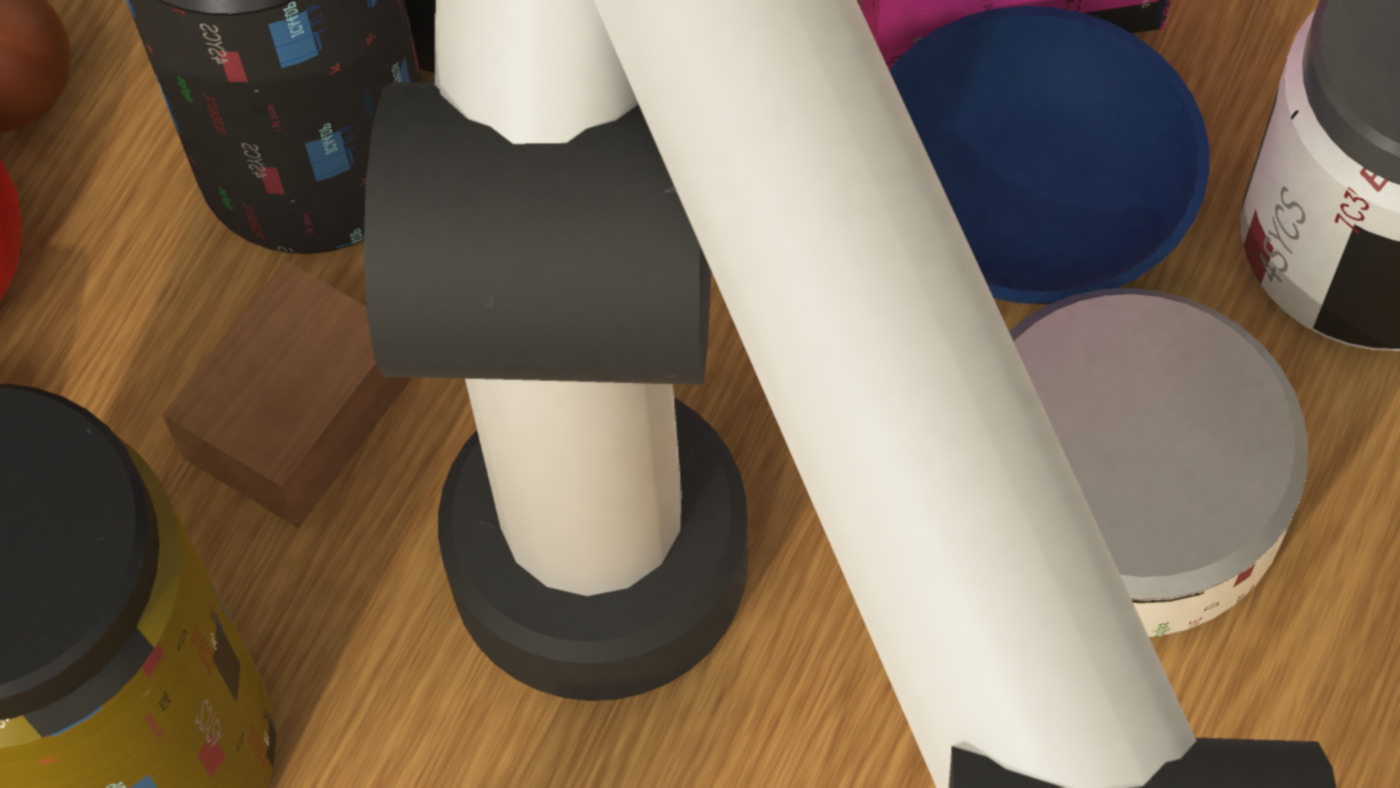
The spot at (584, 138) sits 490 mm from the camera.
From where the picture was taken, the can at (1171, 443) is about 640 mm away.
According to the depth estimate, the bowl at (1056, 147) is 714 mm from the camera.
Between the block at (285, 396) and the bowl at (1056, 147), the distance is 220 mm.
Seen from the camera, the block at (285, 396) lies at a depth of 661 mm.
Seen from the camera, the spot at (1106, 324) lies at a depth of 655 mm.
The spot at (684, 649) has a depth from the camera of 636 mm.
